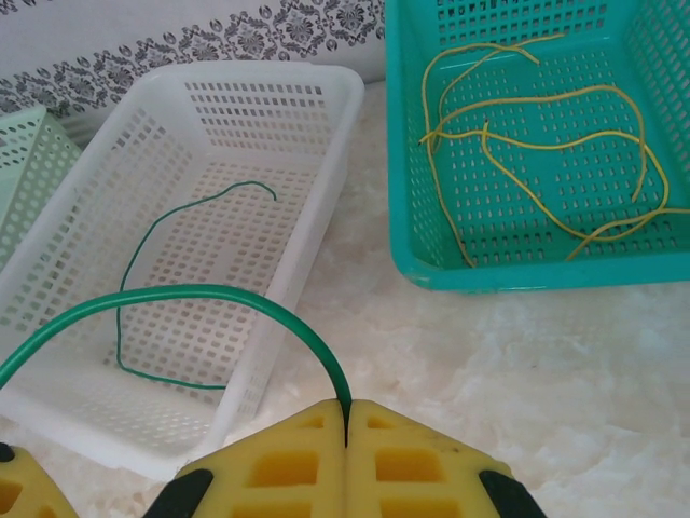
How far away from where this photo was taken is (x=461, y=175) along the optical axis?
0.41 metres

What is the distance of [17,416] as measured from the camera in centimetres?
29.1

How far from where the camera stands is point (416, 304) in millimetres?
367

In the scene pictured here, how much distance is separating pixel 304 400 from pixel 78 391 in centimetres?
18.7

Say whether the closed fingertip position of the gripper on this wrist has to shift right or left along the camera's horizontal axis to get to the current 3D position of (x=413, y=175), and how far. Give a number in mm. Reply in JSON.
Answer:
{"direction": "right", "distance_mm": 51}

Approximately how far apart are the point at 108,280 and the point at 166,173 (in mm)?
132

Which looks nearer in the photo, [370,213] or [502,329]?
[502,329]

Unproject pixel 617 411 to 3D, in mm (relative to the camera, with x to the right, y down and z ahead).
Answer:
(191, 104, 295)

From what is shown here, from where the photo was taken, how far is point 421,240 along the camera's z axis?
1.002ft

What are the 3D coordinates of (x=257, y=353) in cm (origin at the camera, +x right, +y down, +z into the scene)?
(-5.7, 5.8, 27.3)

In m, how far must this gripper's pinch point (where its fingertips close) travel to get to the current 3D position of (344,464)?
0.03

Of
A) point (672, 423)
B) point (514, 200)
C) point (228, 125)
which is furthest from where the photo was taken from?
point (228, 125)

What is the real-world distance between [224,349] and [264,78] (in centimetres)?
25.9

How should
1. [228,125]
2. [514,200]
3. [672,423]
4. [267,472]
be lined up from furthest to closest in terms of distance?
[228,125]
[514,200]
[672,423]
[267,472]

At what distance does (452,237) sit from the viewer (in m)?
0.38

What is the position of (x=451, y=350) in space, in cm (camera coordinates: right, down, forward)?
(8.6, 7.0, 34.3)

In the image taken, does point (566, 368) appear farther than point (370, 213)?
No

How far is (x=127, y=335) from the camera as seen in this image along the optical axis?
0.42m

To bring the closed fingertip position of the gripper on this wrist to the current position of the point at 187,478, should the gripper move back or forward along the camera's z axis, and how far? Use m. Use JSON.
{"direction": "back", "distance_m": 0.032}

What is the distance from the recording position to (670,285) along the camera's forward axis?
323 mm

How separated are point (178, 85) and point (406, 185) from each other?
295 millimetres

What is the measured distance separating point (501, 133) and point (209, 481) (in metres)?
0.43

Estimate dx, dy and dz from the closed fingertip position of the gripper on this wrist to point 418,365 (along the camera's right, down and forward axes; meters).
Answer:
(0.059, 0.047, 0.251)

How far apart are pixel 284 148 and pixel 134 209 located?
0.566 feet

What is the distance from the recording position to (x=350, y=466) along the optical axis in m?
0.07

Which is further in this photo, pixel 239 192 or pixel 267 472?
pixel 239 192

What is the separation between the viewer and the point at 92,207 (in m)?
0.41
